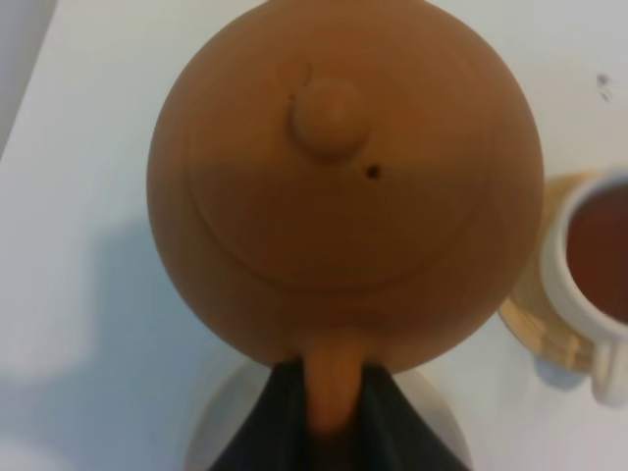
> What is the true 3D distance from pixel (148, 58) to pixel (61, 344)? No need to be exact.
13 cm
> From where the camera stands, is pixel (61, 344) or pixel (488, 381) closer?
pixel (488, 381)
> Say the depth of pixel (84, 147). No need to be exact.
27 cm
